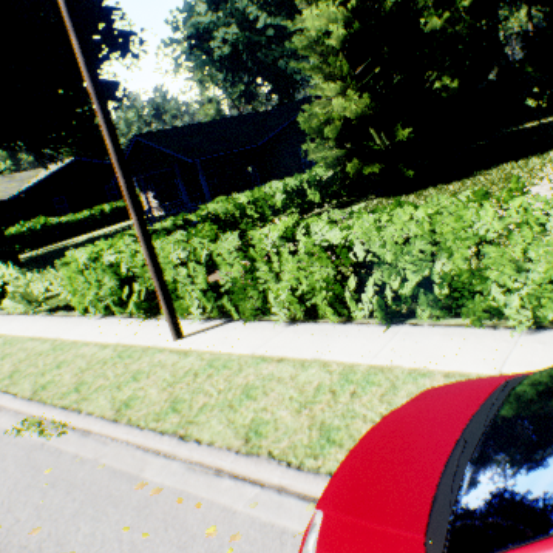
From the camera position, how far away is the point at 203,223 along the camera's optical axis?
16572mm

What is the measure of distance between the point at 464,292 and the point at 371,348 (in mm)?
1537

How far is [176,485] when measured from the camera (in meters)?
5.76

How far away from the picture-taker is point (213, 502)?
5.28m

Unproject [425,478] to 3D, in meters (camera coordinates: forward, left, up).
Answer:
(2.95, -0.89, -1.16)

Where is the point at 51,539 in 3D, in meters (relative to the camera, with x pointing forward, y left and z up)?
(5.62, 2.15, -2.54)

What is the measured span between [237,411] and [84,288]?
8.76m

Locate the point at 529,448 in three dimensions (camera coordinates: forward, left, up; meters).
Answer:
(2.55, -1.33, -0.89)

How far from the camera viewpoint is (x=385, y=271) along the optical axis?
24.2 feet

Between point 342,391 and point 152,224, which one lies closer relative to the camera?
point 342,391

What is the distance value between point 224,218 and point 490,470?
48.9 feet

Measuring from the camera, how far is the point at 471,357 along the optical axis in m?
5.94

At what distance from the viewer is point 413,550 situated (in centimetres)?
256

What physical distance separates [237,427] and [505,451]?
4005 mm

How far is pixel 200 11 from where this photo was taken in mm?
39298

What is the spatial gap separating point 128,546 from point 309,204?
638 inches

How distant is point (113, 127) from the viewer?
901cm

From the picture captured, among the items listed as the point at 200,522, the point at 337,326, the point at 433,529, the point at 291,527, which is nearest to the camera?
the point at 433,529

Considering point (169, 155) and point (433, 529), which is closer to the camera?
point (433, 529)

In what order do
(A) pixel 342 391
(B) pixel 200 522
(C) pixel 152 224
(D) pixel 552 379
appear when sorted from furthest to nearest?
(C) pixel 152 224, (A) pixel 342 391, (B) pixel 200 522, (D) pixel 552 379

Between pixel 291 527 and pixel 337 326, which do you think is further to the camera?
pixel 337 326

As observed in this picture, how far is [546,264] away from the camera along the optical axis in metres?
5.52

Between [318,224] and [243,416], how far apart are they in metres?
3.69
